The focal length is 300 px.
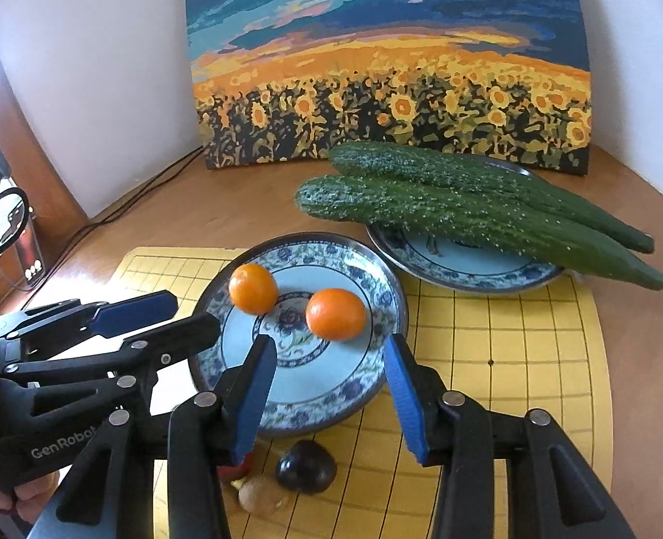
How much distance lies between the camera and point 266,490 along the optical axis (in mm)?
115

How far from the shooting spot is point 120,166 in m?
0.412

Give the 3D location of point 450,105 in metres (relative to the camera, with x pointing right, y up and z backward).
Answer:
(0.123, 0.168, -0.258)

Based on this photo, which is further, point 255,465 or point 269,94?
point 269,94

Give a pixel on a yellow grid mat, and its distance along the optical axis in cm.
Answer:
[501, 352], 15.5 cm

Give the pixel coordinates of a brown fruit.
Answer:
(260, 496)

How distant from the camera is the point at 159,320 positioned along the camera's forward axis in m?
0.158

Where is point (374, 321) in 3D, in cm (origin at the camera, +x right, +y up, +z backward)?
(2.7, -3.2, -18.3)

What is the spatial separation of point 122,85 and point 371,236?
18.55 inches

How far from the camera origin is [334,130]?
313 mm

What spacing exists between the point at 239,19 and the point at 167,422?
408 millimetres

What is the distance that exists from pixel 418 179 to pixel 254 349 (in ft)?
0.543

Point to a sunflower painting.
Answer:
(389, 59)

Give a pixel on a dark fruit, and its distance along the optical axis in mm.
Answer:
[306,466], 119 mm

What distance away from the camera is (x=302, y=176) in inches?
12.89

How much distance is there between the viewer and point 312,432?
5.35 inches

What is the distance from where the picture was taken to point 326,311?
166mm

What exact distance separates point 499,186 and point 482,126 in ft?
0.434

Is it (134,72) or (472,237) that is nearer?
(472,237)

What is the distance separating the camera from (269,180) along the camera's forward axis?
33.8 centimetres

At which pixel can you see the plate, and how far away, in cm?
(394, 308), 17.9 cm

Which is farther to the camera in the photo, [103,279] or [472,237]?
[103,279]
